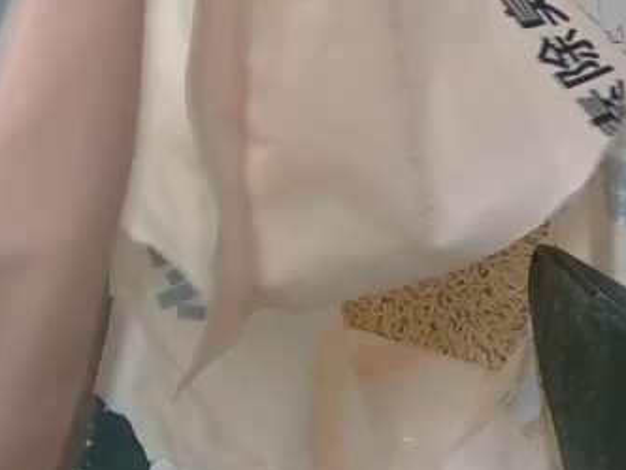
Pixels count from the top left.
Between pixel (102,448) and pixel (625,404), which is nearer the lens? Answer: It looks like pixel (625,404) is nearer.
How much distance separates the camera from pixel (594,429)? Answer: About 11.4 cm.
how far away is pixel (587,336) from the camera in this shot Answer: Maybe 11.6 cm.
